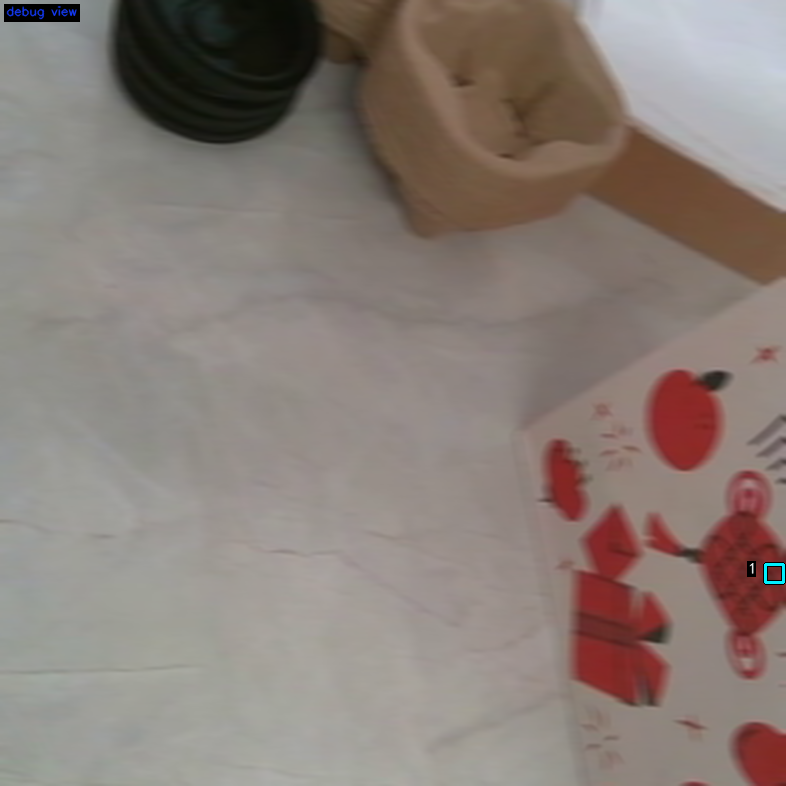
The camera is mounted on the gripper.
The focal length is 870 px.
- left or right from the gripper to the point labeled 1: right
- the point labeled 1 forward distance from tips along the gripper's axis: 14 cm
